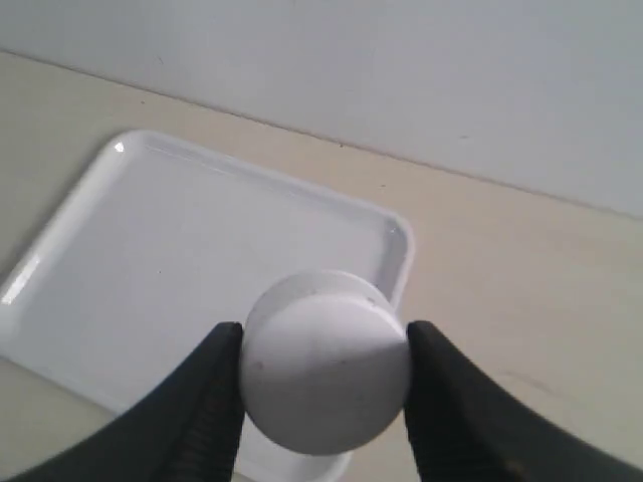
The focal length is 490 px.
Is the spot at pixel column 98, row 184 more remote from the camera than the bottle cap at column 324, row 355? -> yes
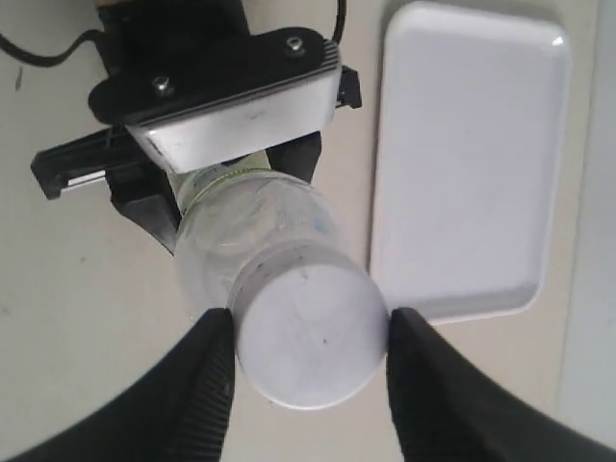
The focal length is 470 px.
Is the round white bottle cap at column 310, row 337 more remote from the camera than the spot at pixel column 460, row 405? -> yes
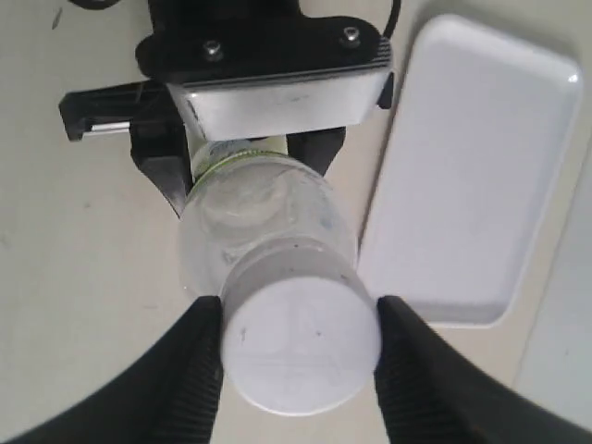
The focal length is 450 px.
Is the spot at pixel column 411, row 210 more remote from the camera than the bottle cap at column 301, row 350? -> yes
